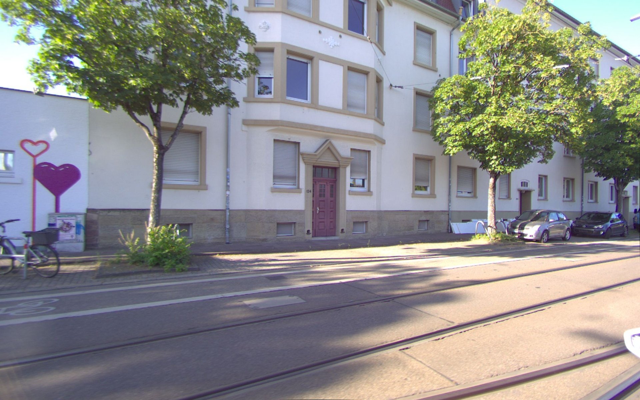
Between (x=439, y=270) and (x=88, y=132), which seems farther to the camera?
(x=88, y=132)

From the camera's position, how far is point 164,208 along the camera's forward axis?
34.5 feet

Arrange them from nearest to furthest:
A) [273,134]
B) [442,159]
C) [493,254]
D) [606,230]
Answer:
[493,254]
[273,134]
[442,159]
[606,230]

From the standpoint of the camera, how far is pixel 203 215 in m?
11.2

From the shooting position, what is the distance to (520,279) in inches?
275

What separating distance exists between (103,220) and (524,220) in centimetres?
1740

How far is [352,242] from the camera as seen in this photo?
1251cm

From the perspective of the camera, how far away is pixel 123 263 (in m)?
7.64

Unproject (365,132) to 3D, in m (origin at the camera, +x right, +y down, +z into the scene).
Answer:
(1.80, -2.82, 13.80)

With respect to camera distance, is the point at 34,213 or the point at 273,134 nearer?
the point at 34,213

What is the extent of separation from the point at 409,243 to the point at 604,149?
58.7 feet

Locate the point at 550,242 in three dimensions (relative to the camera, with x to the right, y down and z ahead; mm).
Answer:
(10537, 1793, 15193)

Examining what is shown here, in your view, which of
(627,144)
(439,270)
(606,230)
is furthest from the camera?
(627,144)

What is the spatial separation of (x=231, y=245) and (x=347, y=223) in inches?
200

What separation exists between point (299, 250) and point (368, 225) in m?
4.53

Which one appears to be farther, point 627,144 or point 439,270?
point 627,144

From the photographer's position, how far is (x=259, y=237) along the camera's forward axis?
39.1 feet

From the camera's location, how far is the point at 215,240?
11321mm

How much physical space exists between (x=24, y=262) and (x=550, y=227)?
19.6m

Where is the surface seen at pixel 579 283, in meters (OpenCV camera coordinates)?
(5.16, 1.56, 6.58)

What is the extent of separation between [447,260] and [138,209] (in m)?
9.37

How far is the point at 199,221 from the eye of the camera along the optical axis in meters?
11.1

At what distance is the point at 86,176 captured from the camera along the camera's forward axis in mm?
9492
